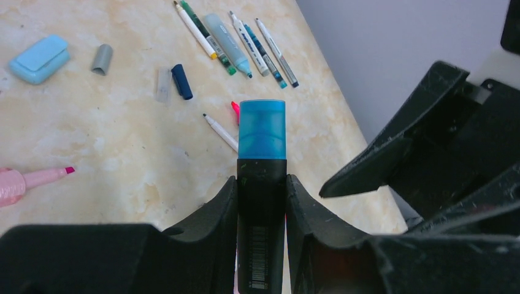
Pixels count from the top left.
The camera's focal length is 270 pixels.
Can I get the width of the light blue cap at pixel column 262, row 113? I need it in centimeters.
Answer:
roughly 2.5 centimeters
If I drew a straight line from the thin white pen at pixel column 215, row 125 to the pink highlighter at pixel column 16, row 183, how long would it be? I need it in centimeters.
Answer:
It comes to 18.3 centimeters.
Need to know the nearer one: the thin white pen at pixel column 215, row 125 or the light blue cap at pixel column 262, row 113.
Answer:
Should be the light blue cap.
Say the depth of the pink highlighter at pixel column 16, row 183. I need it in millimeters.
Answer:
It's 186 millimeters away.
